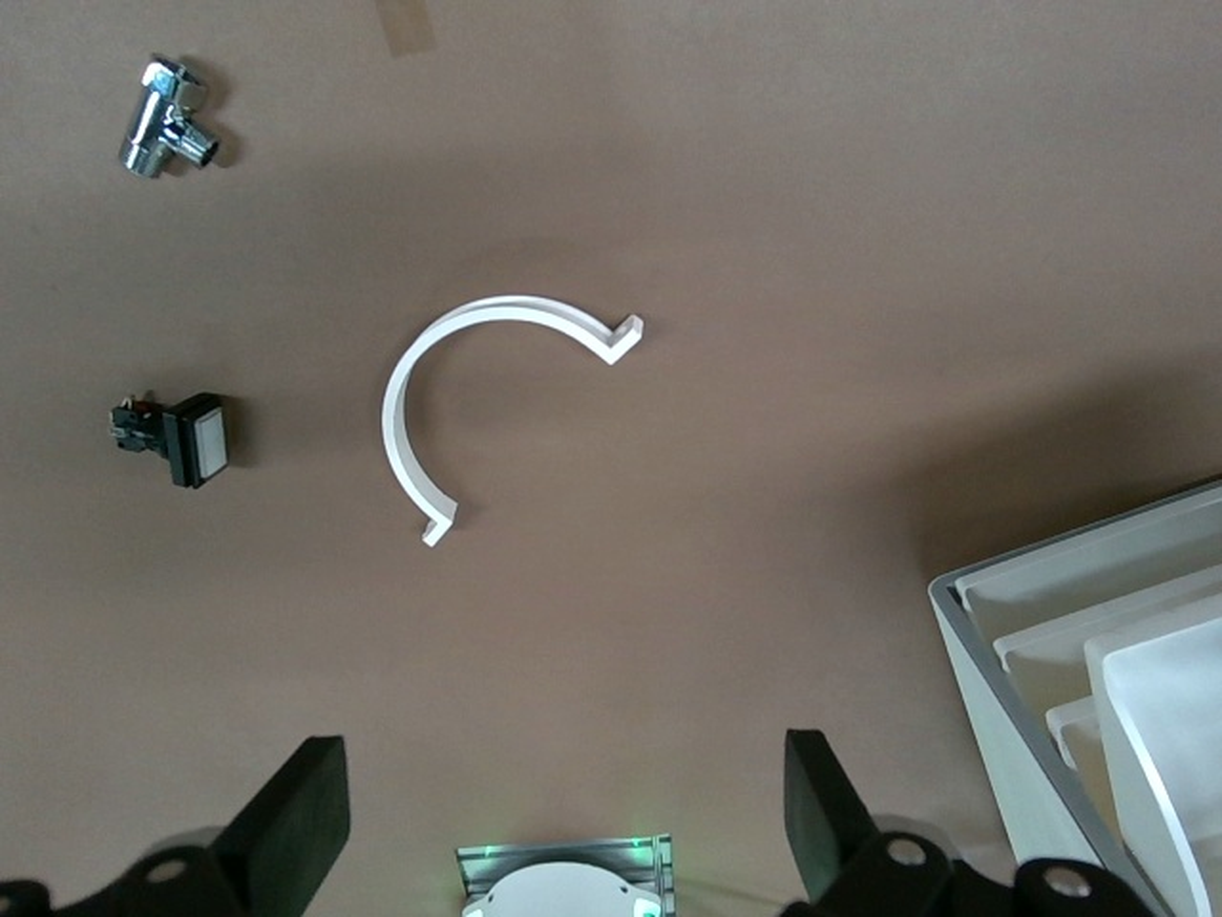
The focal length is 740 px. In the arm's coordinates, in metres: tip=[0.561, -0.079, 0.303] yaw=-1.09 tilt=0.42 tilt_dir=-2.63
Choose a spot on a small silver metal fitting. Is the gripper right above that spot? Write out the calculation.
Small silver metal fitting: pixel (163, 117)
Going straight down, the gripper lands at: (588, 322)
Offset right in the image: about -0.207 m
Offset up in the image: about 0.113 m
Image right, in the arm's axes = (cos(yaw), sin(yaw)) = (cos(-1.09), sin(-1.09)) = (0.462, -0.887)
Image up, in the arm's axes = (-sin(yaw), cos(yaw)) = (0.887, 0.462)
Move = offset right * image right + offset up * image up = -0.207 * (0.462, -0.887) + 0.113 * (0.887, 0.462) = (0.005, 0.236) m
Goal = tip + move = (0.561, -0.079) + (0.005, 0.236) = (0.566, 0.157) m
Distance to move = sqrt(0.005^2 + 0.236^2) = 0.236 m
Lined up (within 0.02 m)? 0.236 >= 0.02, so no
